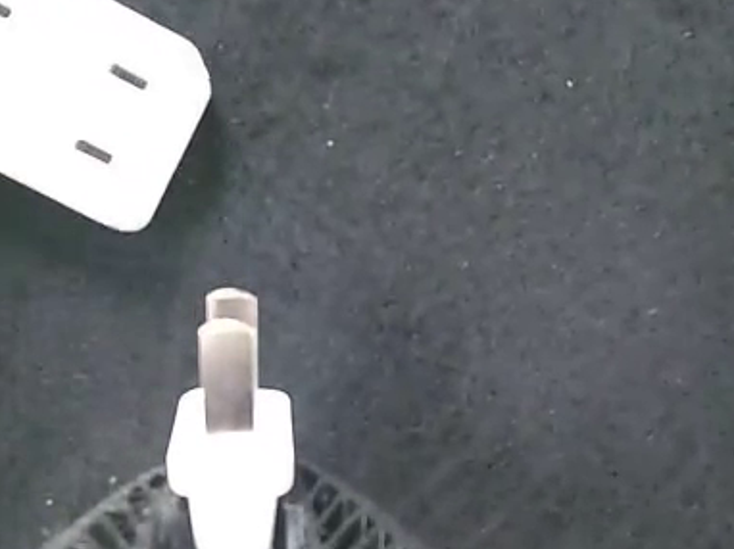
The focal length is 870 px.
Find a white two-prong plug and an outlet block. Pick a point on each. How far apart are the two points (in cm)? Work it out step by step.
White two-prong plug: pixel (233, 442), depth: about 11.3 cm
Outlet block: pixel (16, 70), depth: about 12.6 cm
Difference across the image: about 6.2 cm
Depth difference = 12.6 - 11.3 = 1.3 cm
Total distance = sqrt(difference across the image^2 + depth difference^2) = sqrt(6.2^2 + 1.3^2) = 6.3 cm
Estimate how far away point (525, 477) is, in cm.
15.5
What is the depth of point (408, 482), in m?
0.154
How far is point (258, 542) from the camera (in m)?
0.117
